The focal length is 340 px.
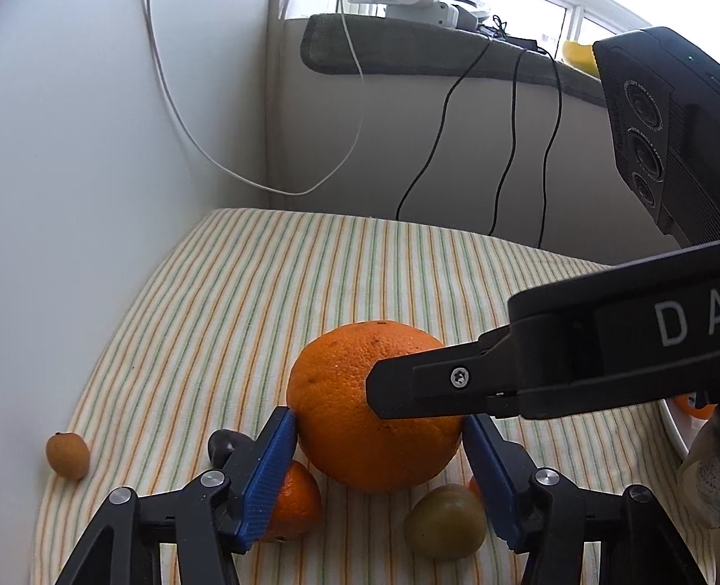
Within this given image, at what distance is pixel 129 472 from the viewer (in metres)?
0.119

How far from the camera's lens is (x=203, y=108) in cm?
25.0

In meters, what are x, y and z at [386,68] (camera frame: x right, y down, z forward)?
(0.026, -0.267, 0.334)

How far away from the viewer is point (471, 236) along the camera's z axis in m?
0.286

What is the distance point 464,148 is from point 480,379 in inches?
15.11

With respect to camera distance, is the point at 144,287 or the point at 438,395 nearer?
the point at 438,395

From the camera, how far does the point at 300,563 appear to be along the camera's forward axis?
101 millimetres

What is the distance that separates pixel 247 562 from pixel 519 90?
1.575ft

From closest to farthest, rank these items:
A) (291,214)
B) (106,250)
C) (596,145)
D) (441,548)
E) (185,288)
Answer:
1. (441,548)
2. (106,250)
3. (185,288)
4. (291,214)
5. (596,145)

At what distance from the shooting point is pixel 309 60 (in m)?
0.332

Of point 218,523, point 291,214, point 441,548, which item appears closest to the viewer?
point 218,523

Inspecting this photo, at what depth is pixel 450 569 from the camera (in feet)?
0.330

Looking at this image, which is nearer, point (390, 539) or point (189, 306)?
point (390, 539)

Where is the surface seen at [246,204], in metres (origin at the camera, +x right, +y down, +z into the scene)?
(-0.139, -0.109, 0.386)

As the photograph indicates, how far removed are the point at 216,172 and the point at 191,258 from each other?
0.116 metres

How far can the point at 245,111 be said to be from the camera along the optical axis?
333 mm

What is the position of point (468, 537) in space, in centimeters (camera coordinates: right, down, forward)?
(4.0, 9.1, 9.6)

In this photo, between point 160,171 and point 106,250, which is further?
point 160,171

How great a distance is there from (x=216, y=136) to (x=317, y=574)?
13.79 inches

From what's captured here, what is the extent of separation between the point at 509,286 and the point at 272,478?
0.214 meters

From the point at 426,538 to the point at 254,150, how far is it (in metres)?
0.427

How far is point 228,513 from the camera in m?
0.062

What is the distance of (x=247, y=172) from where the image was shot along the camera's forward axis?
14.90 inches
